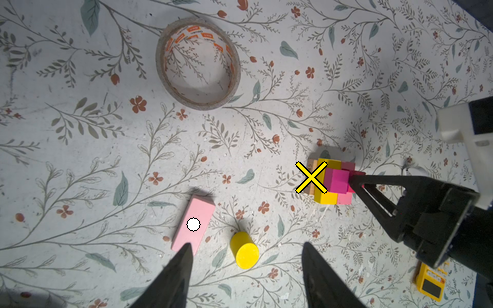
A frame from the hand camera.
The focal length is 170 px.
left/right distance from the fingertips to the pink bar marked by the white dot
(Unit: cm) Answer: left 6 cm
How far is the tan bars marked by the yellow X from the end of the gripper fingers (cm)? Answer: ~19 cm
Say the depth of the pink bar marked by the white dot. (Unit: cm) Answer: ~20 cm
